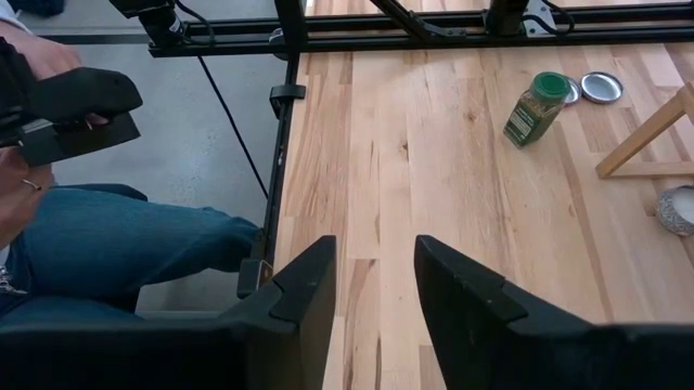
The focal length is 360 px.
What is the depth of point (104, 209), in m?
0.607
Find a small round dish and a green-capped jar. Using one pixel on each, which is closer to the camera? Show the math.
Small round dish: pixel (603, 88), depth ≈ 55.0 cm
Green-capped jar: pixel (540, 102), depth ≈ 44.0 cm
Depths: 44.0 < 55.0
Answer: green-capped jar
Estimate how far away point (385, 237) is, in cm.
47.3
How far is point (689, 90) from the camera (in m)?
0.350
